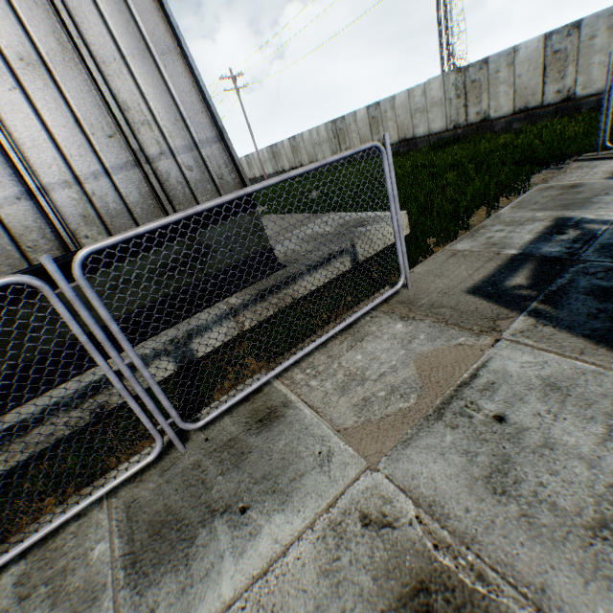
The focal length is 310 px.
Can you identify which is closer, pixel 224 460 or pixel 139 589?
pixel 139 589

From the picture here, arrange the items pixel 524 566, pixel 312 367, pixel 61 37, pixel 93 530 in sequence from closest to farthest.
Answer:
pixel 524 566
pixel 93 530
pixel 312 367
pixel 61 37

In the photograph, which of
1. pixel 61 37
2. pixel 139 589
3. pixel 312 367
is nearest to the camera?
pixel 139 589

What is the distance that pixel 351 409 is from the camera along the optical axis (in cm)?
306

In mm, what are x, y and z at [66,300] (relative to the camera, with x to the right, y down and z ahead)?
(-3437, -89, 4391)

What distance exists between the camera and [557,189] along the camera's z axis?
6.72 m

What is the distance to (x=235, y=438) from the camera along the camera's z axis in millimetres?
3176

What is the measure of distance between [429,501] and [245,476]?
5.05ft

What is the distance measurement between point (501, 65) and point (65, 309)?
69.3ft

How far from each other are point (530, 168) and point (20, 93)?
37.8 feet

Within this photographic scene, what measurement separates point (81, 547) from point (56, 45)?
237 inches

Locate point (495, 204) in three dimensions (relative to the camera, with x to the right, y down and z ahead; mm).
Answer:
(4665, -2516, 7559)

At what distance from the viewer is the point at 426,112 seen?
756 inches

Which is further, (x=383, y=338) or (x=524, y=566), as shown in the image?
(x=383, y=338)

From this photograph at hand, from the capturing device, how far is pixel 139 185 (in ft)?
15.4

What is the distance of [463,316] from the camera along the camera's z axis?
3.83m

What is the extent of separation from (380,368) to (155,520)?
2.55 metres

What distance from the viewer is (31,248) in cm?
411

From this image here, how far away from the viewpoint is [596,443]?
7.08ft

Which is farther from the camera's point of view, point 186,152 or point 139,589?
point 186,152

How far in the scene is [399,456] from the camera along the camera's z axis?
2494mm

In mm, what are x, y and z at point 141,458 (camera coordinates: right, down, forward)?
(-1787, 1642, 3314)

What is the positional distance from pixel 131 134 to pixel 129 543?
5.05 metres
